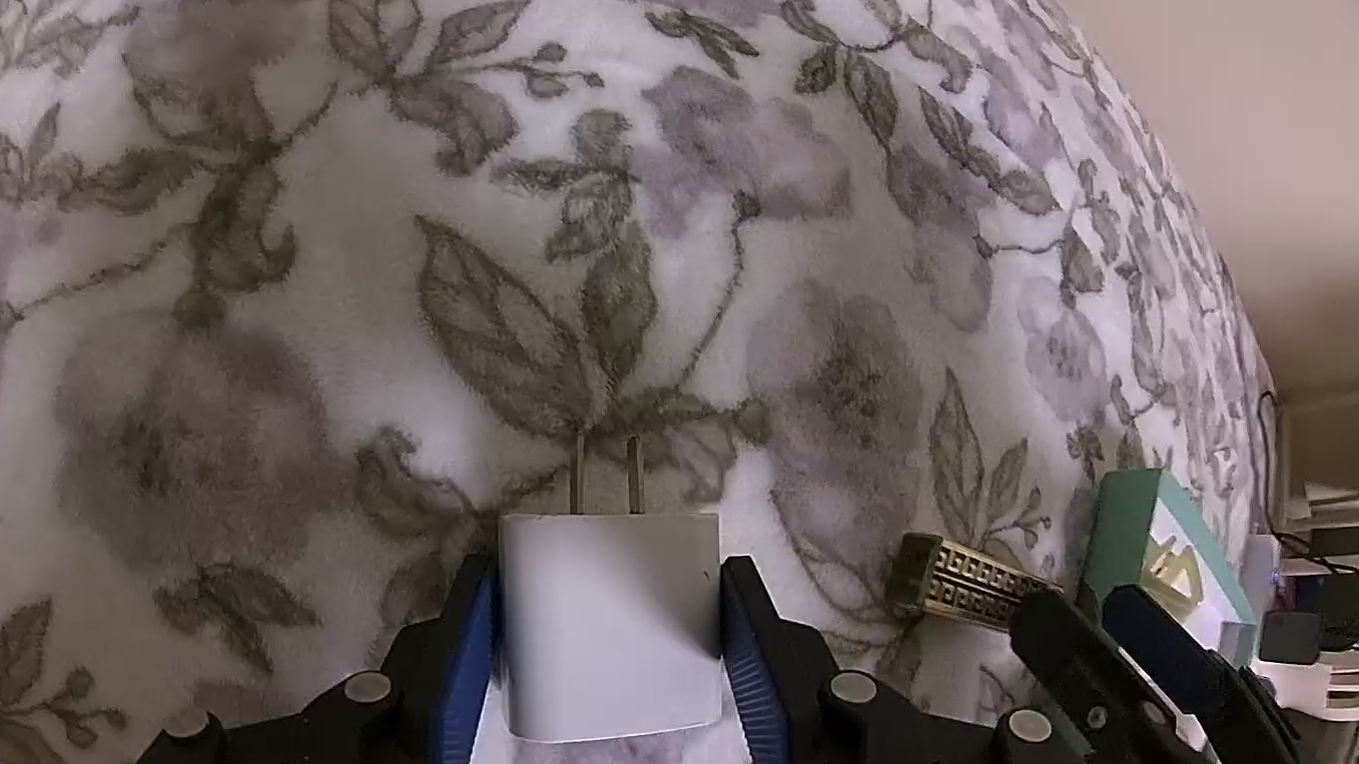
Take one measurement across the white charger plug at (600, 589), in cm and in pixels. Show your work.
Physical size ≈ 3.9 cm
Edge pixels: (503, 591), (718, 587)
Apparent size = sqrt((718 - 503)^2 + (591 - 587)^2) = 215 px
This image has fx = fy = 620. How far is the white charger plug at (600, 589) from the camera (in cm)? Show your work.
Distance from the camera = focal length * physical size / apparent size = 620 * 3.9 / 215 = 11.2 cm
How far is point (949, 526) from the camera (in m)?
0.166
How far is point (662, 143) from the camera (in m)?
0.150
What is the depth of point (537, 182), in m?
0.139
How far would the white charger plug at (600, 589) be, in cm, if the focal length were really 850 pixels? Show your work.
Distance from the camera = focal length * physical size / apparent size = 850 * 3.9 / 215 = 15.4 cm
